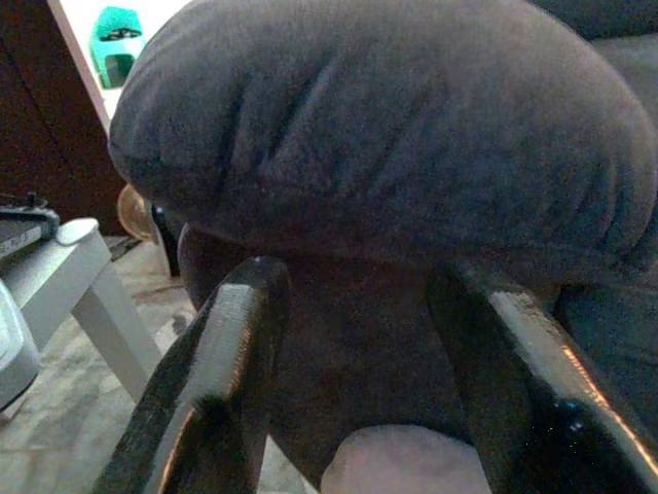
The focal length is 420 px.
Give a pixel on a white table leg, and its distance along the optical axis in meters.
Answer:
(104, 310), 0.506 meters

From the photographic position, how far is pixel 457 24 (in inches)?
6.06

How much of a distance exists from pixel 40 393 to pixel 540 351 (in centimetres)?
91.4

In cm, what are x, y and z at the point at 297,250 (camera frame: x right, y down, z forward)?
(-1.6, 0.4, 19.3)

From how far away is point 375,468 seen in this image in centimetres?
29.5

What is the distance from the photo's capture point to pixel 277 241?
18.8 centimetres

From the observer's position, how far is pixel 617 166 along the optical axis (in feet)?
0.536

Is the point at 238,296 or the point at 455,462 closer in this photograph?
the point at 238,296

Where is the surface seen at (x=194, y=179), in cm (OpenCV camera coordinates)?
(-5.4, -2.5, 16.3)

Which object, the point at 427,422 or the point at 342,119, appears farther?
the point at 427,422

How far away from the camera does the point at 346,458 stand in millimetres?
312

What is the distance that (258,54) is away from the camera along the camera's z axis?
0.482 ft

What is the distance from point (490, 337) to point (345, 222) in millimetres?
106

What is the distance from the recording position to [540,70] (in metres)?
0.155

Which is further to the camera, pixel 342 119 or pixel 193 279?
pixel 193 279

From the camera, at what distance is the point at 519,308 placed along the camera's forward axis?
7.1 cm

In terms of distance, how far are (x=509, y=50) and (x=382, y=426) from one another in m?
0.271
